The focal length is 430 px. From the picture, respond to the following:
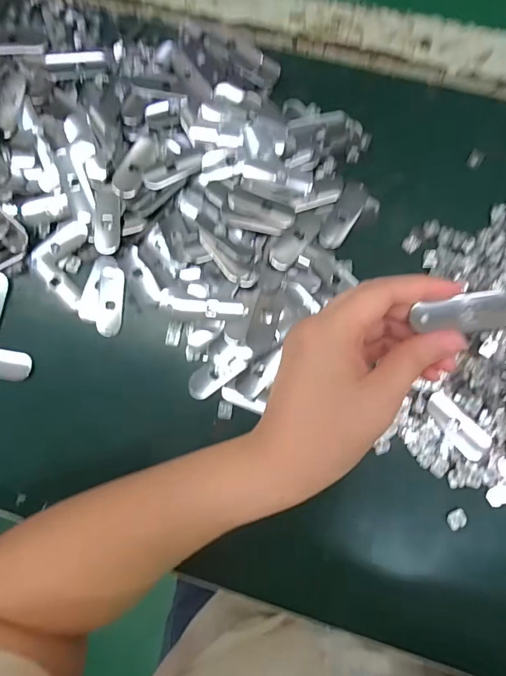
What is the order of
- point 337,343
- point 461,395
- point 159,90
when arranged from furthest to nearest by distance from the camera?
point 159,90
point 461,395
point 337,343

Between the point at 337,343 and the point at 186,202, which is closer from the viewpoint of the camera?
the point at 337,343

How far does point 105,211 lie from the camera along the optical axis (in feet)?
1.075

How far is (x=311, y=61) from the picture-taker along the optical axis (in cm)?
34.4

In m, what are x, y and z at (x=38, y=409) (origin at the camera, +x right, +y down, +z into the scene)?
(-0.162, 0.054, 0.327)

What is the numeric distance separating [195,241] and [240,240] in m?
0.033

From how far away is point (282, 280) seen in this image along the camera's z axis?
31.8 centimetres

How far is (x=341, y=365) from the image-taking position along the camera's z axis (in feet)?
0.664

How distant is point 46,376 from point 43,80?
0.226 metres

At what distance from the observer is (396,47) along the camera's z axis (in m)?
0.332

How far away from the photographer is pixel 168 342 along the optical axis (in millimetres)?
323

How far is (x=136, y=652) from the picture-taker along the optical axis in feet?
1.497

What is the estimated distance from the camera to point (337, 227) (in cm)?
32.2

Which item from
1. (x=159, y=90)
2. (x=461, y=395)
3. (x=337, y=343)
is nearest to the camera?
(x=337, y=343)

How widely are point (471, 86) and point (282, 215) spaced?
175mm

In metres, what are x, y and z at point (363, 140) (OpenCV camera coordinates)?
(0.083, -0.149, 0.328)

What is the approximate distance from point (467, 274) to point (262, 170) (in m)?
0.166

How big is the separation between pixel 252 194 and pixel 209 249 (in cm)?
5.2

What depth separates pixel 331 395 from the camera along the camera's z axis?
205 mm

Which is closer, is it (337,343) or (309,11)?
(337,343)

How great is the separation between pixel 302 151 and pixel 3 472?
32.6cm

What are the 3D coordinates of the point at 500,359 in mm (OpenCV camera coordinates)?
(171, 15, 299)

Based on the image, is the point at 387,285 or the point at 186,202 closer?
the point at 387,285
